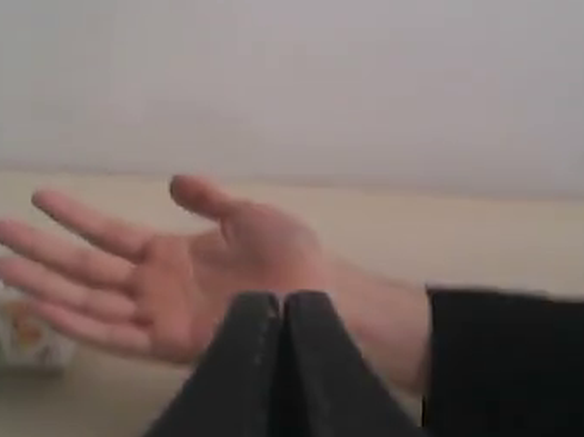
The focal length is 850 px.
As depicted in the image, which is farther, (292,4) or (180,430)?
(292,4)

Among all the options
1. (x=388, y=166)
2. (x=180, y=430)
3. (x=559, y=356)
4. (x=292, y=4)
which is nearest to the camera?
(x=180, y=430)

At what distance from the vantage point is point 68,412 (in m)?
0.518

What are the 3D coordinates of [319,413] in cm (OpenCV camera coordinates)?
(0.3, 1.9, 8.8)

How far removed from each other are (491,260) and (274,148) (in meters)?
0.209

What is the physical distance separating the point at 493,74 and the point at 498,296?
34.1 cm

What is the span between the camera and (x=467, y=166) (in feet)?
2.464

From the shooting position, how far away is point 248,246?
0.404 m

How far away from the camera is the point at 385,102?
0.717m

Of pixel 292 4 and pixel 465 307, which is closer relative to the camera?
pixel 465 307

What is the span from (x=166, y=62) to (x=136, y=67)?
0.086ft

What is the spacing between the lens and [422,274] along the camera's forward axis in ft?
2.143

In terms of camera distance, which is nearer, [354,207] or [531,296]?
[531,296]

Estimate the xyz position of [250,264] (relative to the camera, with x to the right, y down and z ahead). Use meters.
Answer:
(-0.019, 0.021, 0.401)

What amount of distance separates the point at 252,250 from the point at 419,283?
0.875 feet

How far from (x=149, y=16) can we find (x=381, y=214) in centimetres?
25.5

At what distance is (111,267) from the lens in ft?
1.370

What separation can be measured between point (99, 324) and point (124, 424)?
0.414 feet

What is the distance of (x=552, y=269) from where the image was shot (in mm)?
667

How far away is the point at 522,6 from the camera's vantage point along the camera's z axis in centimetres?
66.1

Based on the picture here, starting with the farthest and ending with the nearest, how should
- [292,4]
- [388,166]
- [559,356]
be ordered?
[388,166], [292,4], [559,356]

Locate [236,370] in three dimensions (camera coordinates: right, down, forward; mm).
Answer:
(-6, 16, 95)

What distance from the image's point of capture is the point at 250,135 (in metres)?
0.742
